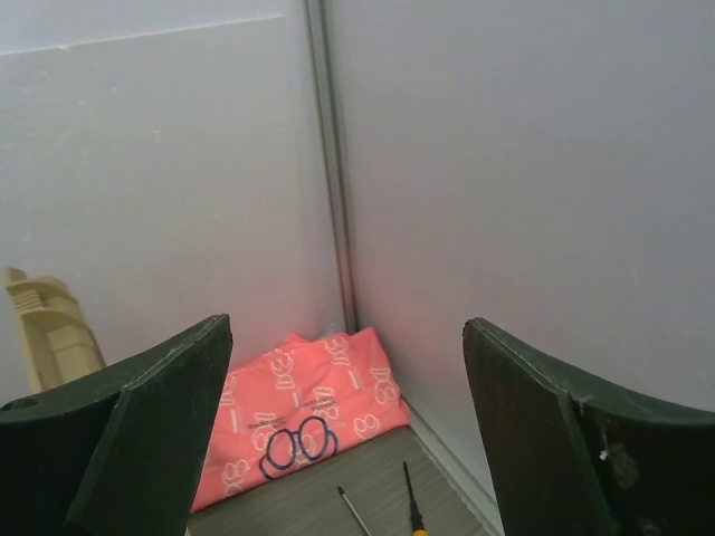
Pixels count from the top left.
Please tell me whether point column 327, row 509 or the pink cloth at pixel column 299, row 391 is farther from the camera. The pink cloth at pixel column 299, row 391.
